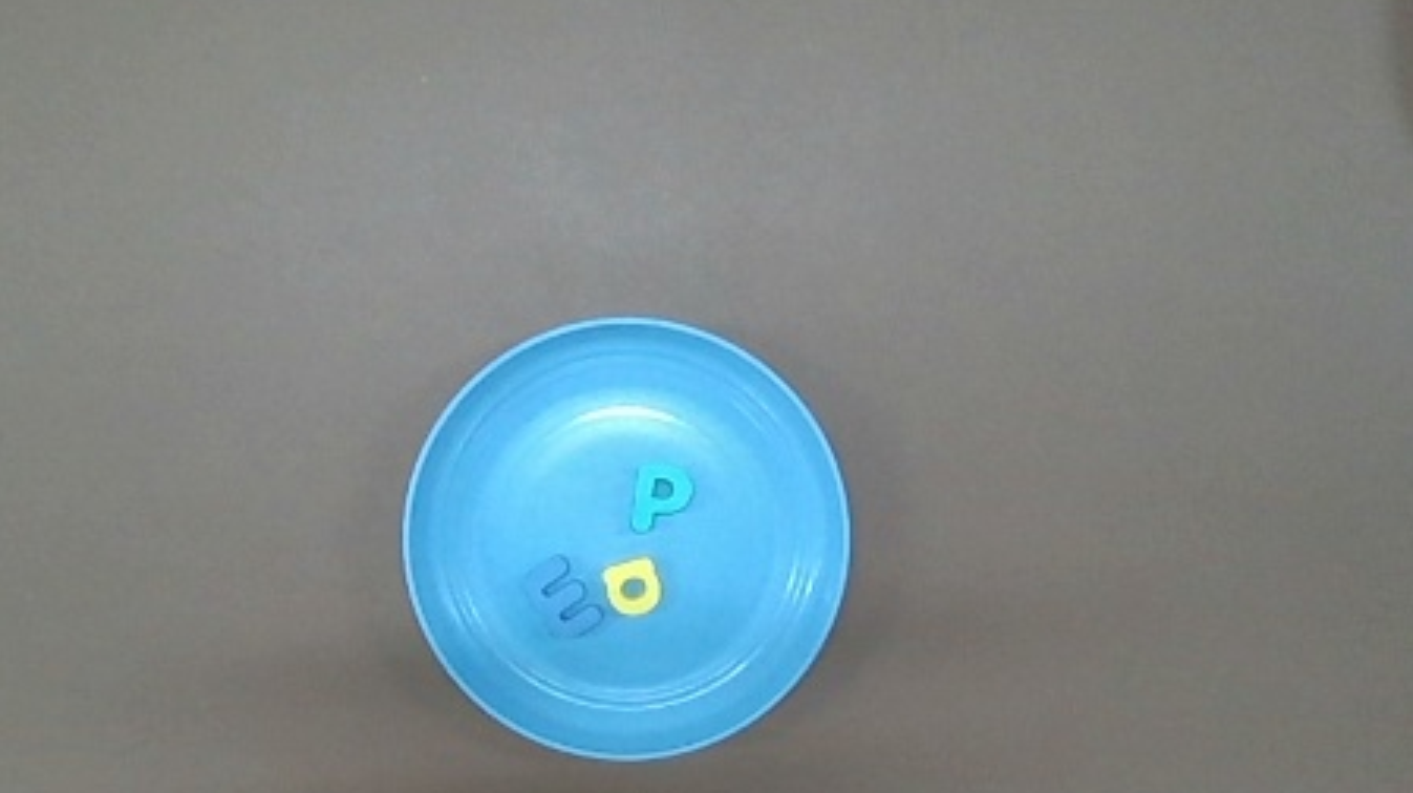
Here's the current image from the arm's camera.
width (the blue plate): 196 mm
